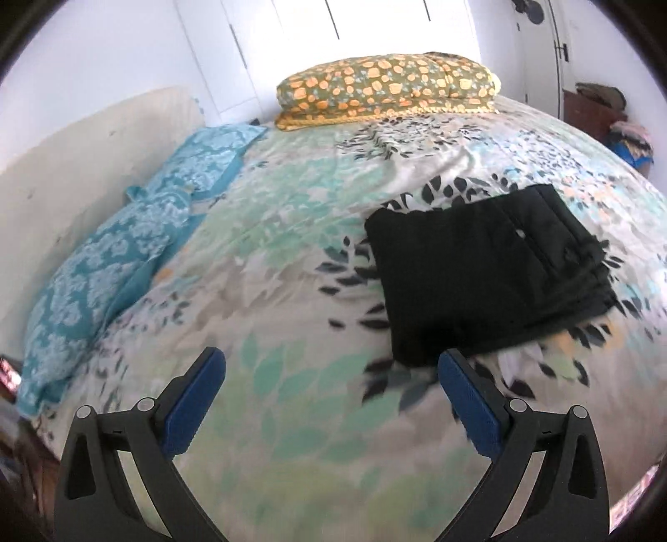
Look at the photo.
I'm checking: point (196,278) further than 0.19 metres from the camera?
yes
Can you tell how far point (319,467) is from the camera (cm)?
18.1
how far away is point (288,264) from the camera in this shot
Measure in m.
0.404
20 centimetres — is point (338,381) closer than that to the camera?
no
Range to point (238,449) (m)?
0.206
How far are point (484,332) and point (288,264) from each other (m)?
0.297
